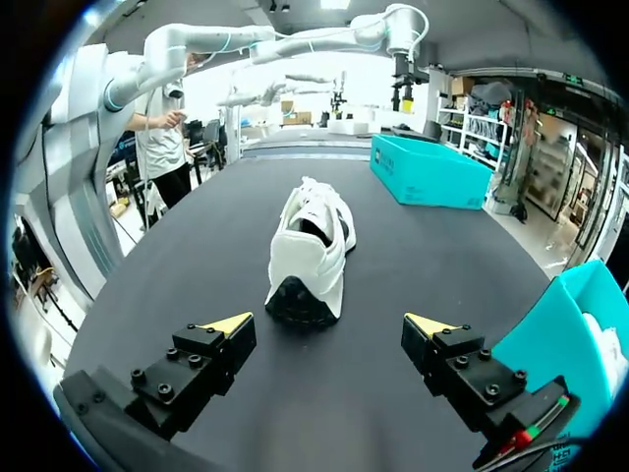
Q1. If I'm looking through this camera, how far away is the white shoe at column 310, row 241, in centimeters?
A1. 17.7 centimeters.

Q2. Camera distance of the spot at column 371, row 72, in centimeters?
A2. 313.4 centimeters.

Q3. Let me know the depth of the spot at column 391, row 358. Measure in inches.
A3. 7.6 inches.

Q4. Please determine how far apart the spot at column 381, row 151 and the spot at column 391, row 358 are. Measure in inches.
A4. 24.3 inches.

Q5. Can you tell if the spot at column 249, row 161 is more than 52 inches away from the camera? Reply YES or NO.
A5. NO.

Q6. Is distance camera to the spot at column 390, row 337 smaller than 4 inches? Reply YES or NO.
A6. NO.

